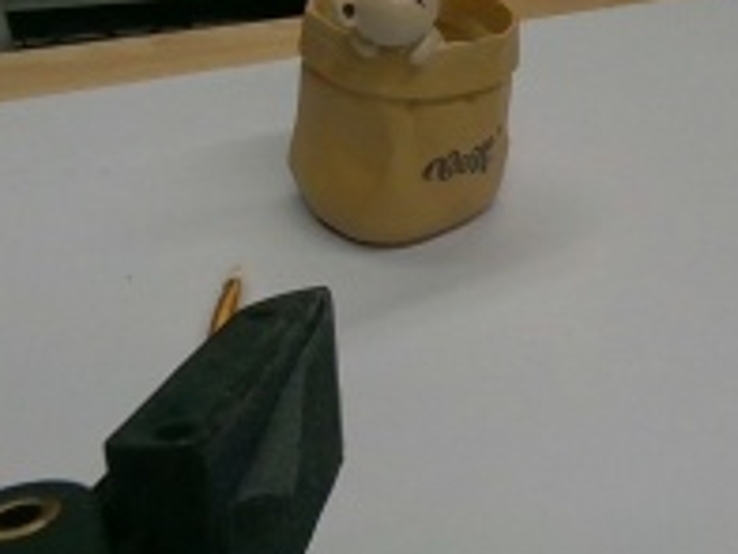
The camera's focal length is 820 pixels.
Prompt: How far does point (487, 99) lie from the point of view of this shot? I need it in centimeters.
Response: About 29.5 centimeters from the camera.

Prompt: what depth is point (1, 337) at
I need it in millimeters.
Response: 273 millimeters.

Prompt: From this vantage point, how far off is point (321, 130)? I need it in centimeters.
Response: Somewhere near 30.3 centimeters.

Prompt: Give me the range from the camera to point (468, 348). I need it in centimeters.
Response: Depth: 27.1 centimeters.

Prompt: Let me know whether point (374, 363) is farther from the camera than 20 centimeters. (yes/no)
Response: yes

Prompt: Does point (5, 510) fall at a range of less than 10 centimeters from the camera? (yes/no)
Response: yes

